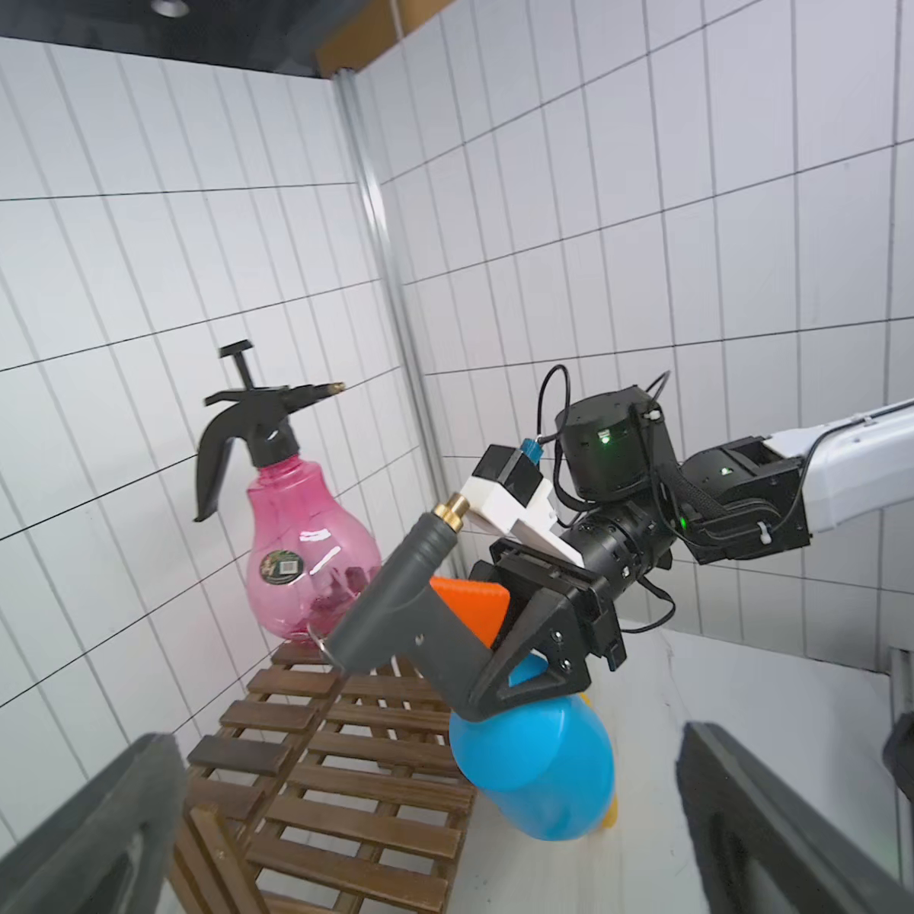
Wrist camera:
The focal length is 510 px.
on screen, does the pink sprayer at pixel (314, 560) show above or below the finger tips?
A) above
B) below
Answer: A
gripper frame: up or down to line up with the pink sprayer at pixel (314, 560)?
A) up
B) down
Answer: B
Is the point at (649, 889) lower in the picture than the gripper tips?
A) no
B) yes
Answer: B
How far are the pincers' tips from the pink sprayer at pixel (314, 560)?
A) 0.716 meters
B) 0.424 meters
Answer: B
